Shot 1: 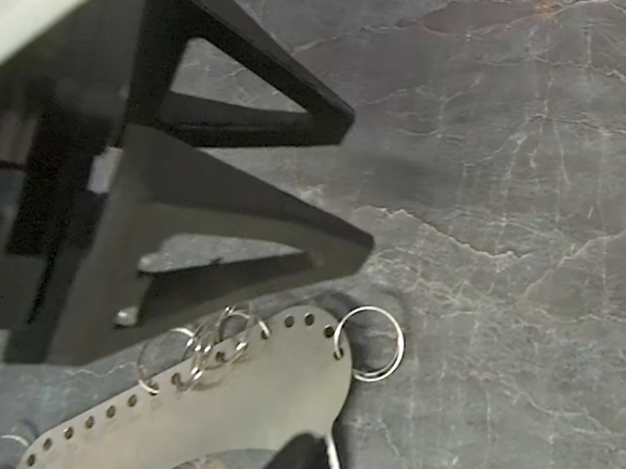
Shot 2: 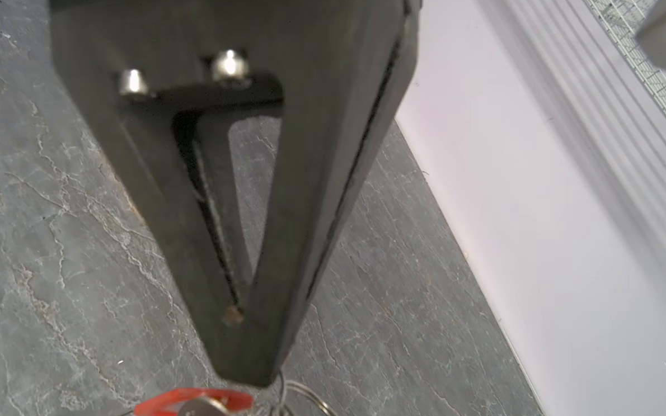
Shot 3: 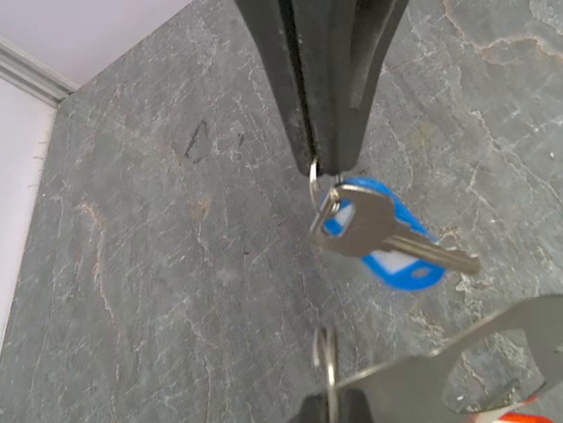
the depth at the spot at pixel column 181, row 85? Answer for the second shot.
about 6.9 cm
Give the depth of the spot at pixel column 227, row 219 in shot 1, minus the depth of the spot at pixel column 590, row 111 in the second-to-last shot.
-33.8 cm
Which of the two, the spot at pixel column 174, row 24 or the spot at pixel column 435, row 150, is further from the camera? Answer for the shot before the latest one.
the spot at pixel column 435, row 150
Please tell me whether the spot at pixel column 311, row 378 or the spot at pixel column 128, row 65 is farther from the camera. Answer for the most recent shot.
the spot at pixel column 128, row 65
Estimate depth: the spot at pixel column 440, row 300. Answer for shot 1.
about 25.1 cm
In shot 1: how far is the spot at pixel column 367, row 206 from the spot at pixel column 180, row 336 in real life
about 9.0 cm
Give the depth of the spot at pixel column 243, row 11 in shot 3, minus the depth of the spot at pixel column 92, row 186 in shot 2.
-17.5 cm
